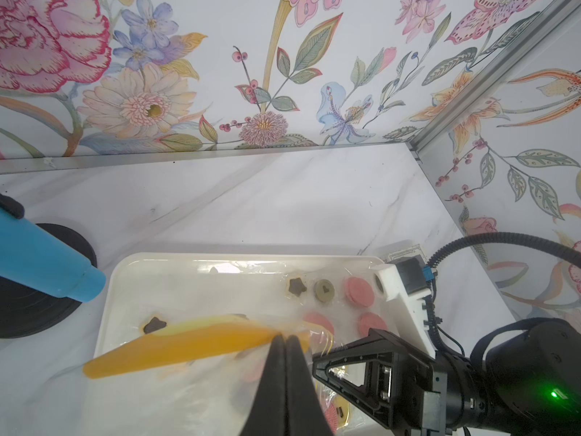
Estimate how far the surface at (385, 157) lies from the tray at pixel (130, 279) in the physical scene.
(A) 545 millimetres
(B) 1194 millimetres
A
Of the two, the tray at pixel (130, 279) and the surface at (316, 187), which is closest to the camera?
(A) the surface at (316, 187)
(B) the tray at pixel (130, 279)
B
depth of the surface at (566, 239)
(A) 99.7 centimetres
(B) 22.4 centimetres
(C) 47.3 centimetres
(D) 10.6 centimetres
C
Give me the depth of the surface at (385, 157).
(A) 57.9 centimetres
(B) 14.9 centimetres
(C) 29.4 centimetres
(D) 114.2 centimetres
A
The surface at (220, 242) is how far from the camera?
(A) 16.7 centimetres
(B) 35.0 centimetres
B
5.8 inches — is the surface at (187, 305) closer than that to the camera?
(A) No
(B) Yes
A
